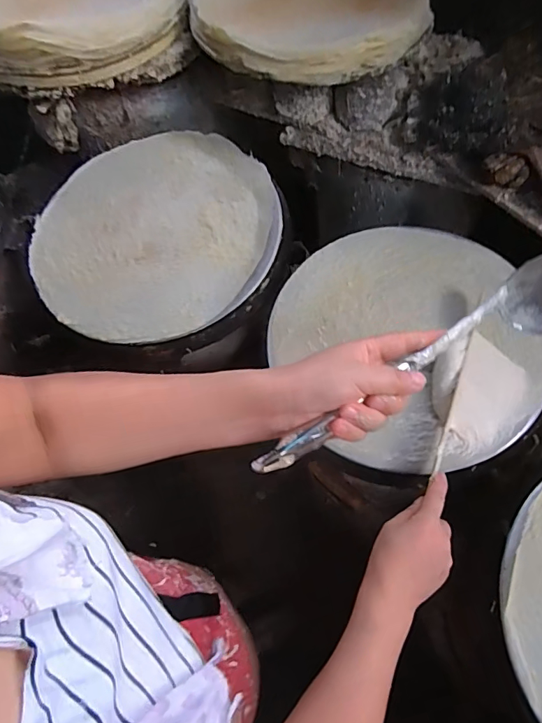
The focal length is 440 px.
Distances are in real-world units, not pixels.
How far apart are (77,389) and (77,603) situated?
0.493ft

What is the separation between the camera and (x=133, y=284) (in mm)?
693

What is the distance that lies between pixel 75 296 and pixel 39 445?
41.6 centimetres

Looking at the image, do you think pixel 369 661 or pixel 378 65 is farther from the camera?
pixel 378 65

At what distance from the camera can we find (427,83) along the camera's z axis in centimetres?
81.7

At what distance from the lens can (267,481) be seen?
4.372ft

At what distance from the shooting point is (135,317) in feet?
2.181

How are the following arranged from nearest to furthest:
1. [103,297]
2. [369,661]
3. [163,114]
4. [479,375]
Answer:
[369,661] < [479,375] < [103,297] < [163,114]

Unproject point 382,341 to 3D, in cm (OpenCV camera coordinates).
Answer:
(9.1, -1.2, 34.4)

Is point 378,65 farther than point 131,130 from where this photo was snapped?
No

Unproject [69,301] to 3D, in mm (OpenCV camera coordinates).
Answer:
(-275, -74, 708)

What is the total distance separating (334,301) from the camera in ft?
2.023

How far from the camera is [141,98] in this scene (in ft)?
2.858

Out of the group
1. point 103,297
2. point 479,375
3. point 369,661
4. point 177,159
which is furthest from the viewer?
point 177,159

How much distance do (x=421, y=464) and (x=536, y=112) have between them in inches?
25.30

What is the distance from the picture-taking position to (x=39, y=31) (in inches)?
31.77

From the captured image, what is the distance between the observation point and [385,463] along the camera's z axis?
19.59 inches

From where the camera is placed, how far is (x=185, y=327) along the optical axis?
0.642 metres

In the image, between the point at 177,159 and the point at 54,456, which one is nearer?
the point at 54,456

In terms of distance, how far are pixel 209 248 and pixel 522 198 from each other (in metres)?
0.467

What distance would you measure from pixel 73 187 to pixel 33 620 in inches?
28.01

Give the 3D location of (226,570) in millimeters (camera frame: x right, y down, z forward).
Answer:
(-121, 628, 1271)

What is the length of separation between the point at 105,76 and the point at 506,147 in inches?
24.72
